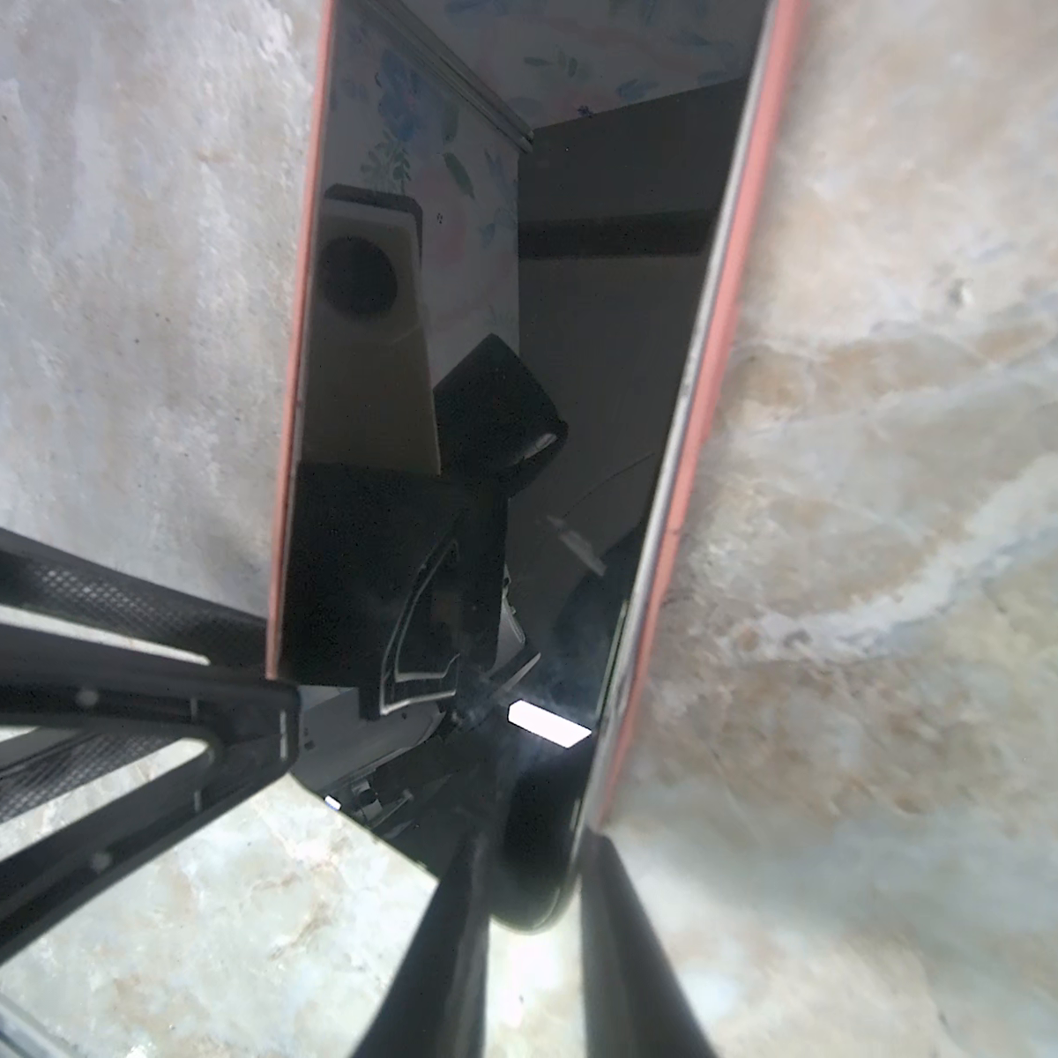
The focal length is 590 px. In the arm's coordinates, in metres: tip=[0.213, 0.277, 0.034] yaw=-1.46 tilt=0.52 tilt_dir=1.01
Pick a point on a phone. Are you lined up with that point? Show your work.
Phone: pixel (539, 163)
Where the gripper would land: (560, 813)
Gap right in the image: about -0.005 m
Gap up in the image: about 0.103 m
Image right, in the arm's axes = (cos(yaw), sin(yaw)) = (cos(-1.46), sin(-1.46)) = (0.111, -0.994)
Image up, in the arm's axes = (-sin(yaw), cos(yaw)) = (0.994, 0.111)
Move = gap right * image right + gap up * image up = -0.005 * (0.111, -0.994) + 0.103 * (0.994, 0.111) = (0.102, 0.016) m
Target = tip + move = (0.213, 0.277) + (0.102, 0.016) = (0.315, 0.293) m
Length of the move = sqrt(0.102^2 + 0.016^2) = 0.103 m
Lined up (within 0.02 m)? 0.103 >= 0.02, so no
